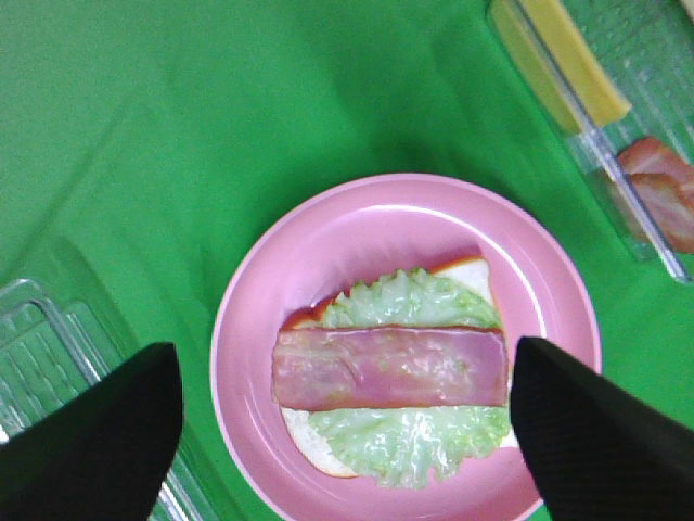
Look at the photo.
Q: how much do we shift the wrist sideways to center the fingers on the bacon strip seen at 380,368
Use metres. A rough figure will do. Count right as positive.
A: +0.02
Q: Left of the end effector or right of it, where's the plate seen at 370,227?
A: right
